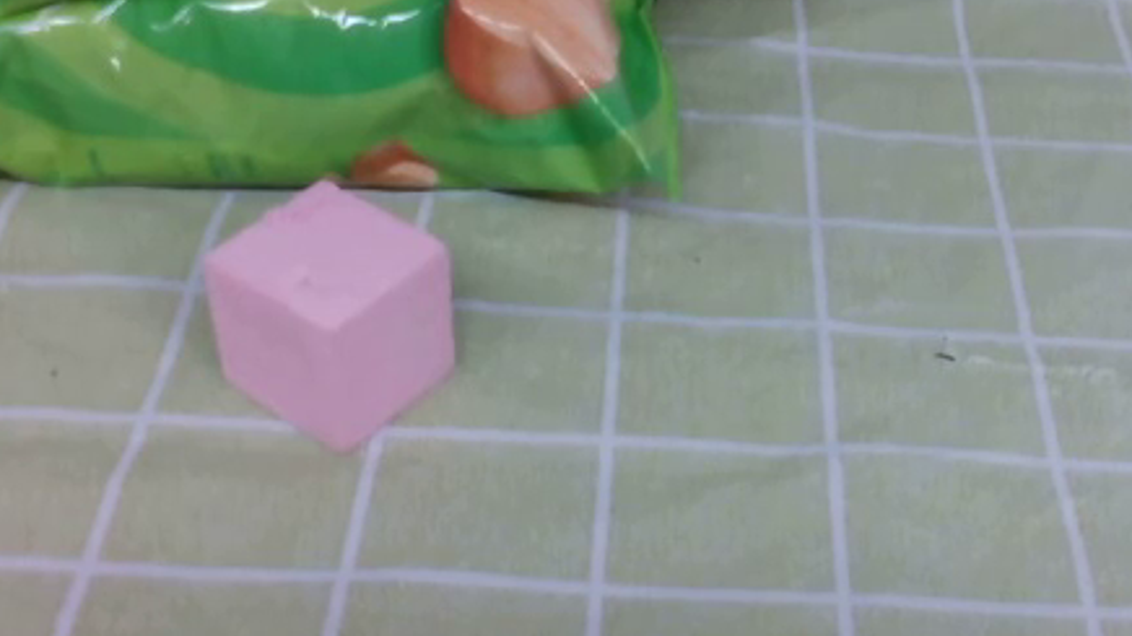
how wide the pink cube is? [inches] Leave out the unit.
2.1
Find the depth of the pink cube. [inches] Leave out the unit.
12.2
